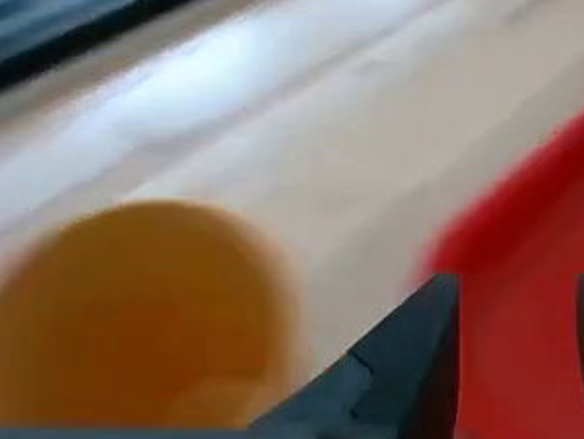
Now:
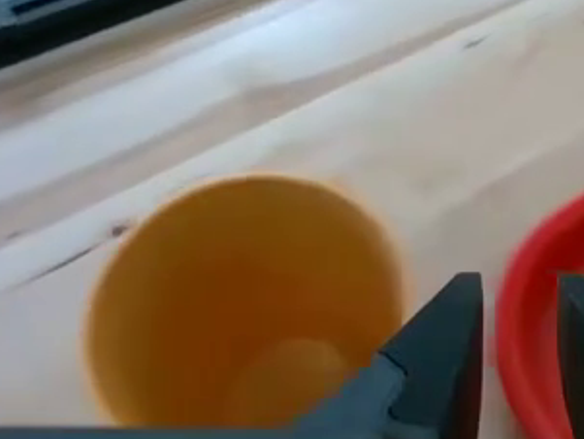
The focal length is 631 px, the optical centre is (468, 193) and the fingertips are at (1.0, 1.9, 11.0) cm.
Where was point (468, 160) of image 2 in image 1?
[372, 180]
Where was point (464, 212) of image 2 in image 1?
[371, 230]
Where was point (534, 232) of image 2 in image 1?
[438, 235]
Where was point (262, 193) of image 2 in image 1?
[149, 217]
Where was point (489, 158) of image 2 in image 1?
[392, 174]
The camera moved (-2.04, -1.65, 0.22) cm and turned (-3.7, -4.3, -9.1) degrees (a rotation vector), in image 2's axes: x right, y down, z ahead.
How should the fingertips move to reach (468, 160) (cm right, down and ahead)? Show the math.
Match in image 1: (372, 180)
Lens distortion: small
Without the rotation = (372, 180) rotated by (3.7, 4.3, 9.1) degrees = (426, 128)
Shift in x = 426 - 468 = -42 px
Pixels from centre = 426 - 468 = -42 px
Depth = (focal length * move right - pixels from centre * move ahead) / shift = (631 * (-2.04) - (-42) * 0.22) / (-42) = (-1287.24 - (-9.24)) / (-42) = -1278 / (-42) = 30.4 cm
Right of the camera = (x - centre x) * depth / focal length = (468 - 468) * 30.4 / 631 = 0.0 cm
Down from the camera = (y - centre y) * depth / focal length = (160 - 193) * 30.4 / 631 = -1.6 cm
From the fingertips = (right, down, depth) - fingertips = (0.0, -1.6, 30.4) - (1.0, 1.9, 11.0) = (-1.0, -3.5, 19.4) cm
Is that point where the fingertips would close? no
